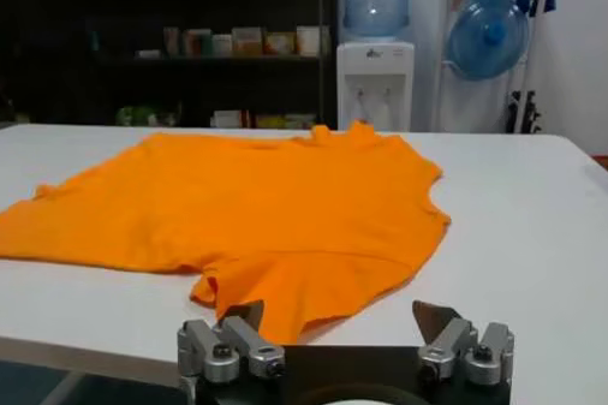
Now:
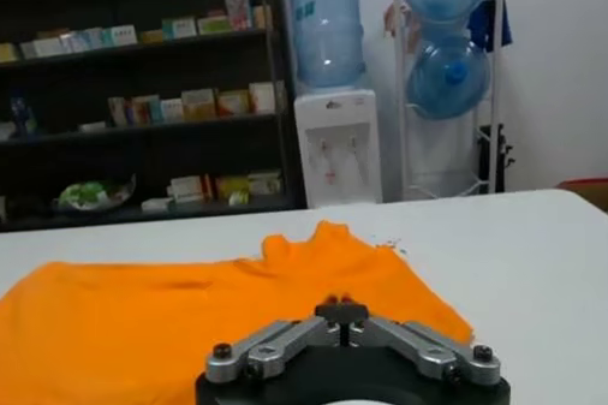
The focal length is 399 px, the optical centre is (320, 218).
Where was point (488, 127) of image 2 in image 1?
[519, 93]
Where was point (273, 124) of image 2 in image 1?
[315, 67]
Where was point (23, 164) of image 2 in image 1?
[81, 83]
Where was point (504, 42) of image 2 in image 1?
[547, 8]
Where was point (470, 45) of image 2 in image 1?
[513, 8]
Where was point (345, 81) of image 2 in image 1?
[388, 31]
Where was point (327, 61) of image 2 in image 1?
[373, 11]
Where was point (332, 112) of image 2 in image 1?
[371, 60]
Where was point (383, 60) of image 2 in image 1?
[428, 16]
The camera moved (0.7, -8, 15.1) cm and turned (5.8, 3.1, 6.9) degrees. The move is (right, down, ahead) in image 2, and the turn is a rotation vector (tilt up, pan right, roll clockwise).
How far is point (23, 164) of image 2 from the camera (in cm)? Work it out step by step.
Same point in image 1: (81, 83)
Lens distortion: small
Without the rotation = (81, 83) rotated by (-5.8, -3.1, -6.9) degrees = (45, 154)
Disparity in x = 45 - 23 = 22 px
Pixels from centre = 45 - 320 = -275 px
Depth = (focal length × move right - pixels from centre × move ahead) / disparity = (399 × 0.7 - (-275) × 15.1) / 22 = (279.3 - (-4152.5)) / 22 = 4431.8 / 22 = 201.4 cm
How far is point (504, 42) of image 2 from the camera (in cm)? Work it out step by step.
Same point in image 1: (547, 8)
Lens distortion: small
Without the rotation = (547, 8) rotated by (-5.8, -3.1, -6.9) degrees = (487, 40)
Disparity in x = 487 - 504 = -17 px
Pixels from centre = 487 - 320 = 167 px
Depth = (focal length × move right - pixels from centre × move ahead) / disparity = (399 × 0.7 - 167 × 15.1) / (-17) = (279.3 - 2521.7) / (-17) = -2242.4 / (-17) = 131.9 cm
